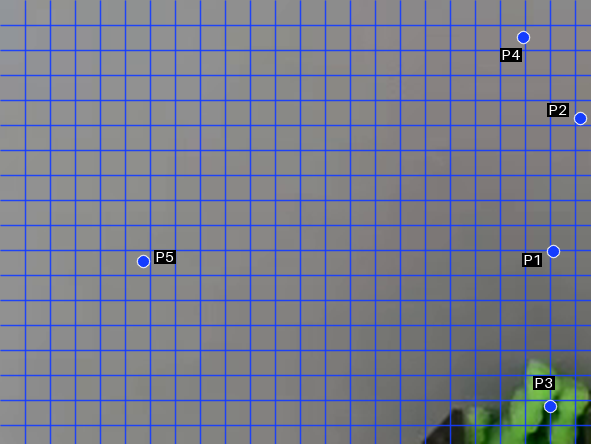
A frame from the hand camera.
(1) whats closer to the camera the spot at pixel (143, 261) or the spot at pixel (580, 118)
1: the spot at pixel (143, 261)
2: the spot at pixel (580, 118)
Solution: 2: the spot at pixel (580, 118)
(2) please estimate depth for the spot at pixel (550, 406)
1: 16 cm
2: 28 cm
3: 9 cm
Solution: 3: 9 cm
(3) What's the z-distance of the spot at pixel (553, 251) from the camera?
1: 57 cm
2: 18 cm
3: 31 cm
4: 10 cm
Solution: 4: 10 cm
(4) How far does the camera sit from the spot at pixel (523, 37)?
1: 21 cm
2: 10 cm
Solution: 2: 10 cm
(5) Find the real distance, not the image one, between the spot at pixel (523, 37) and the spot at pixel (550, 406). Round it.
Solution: 5 cm
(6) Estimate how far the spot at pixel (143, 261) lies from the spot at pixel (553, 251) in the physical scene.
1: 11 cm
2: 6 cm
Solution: 2: 6 cm
